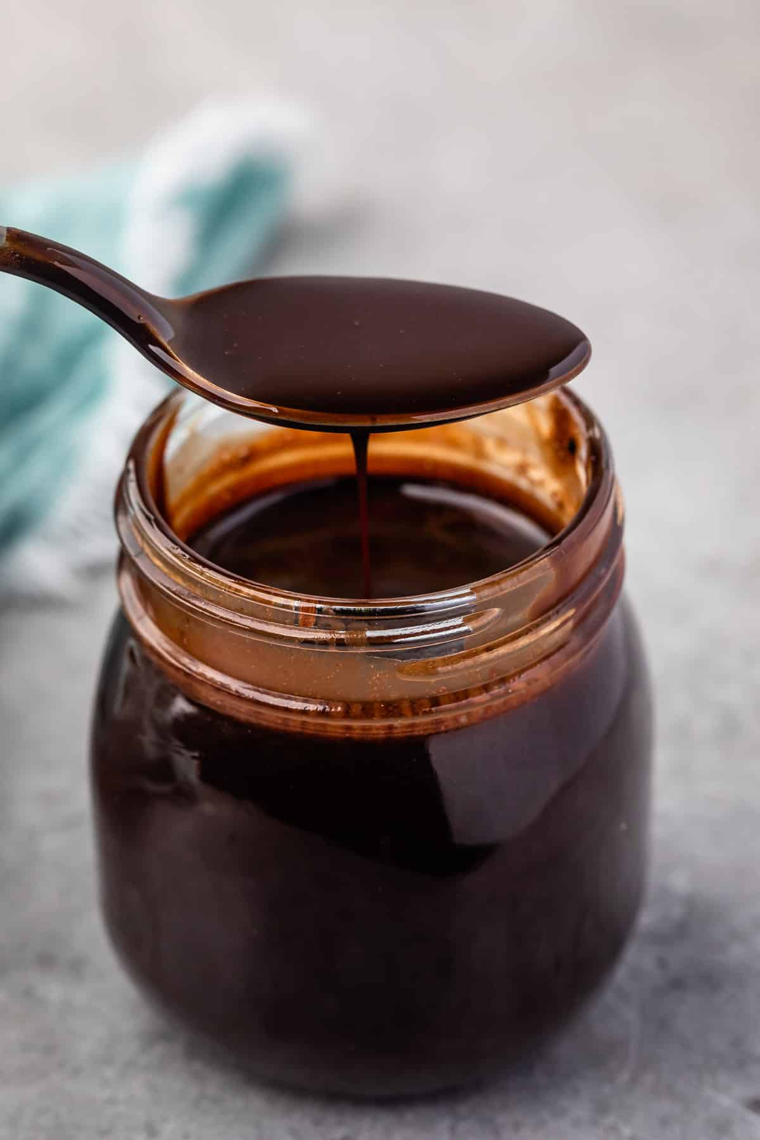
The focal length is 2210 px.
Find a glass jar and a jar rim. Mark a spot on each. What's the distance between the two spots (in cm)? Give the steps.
Glass jar: pixel (372, 762), depth: about 29.2 cm
Jar rim: pixel (376, 634), depth: about 28.4 cm
Offset in the image plane: about 1.7 cm
Depth offset = 29.2 - 28.4 = 0.8 cm
Straight-line distance = sqrt(offset in the image plane^2 + depth offset^2) = sqrt(1.7^2 + 0.8^2) = 1.9 cm
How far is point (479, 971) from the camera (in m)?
0.307
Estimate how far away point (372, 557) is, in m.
0.337
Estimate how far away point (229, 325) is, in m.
0.303
